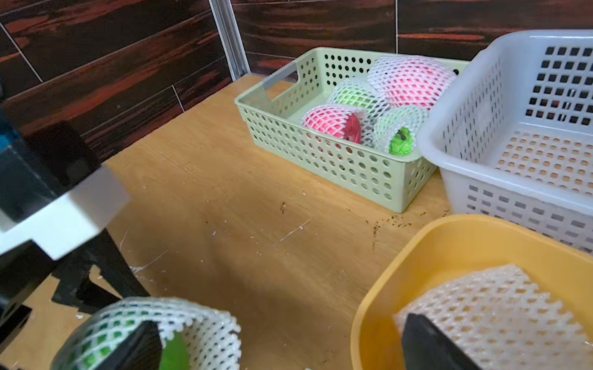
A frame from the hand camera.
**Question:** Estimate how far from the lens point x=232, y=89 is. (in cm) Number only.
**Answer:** 69.6

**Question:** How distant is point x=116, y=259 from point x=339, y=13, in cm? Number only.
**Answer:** 50.4

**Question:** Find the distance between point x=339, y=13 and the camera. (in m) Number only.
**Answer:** 0.512

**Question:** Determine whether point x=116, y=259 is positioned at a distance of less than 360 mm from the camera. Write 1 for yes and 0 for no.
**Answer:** 1

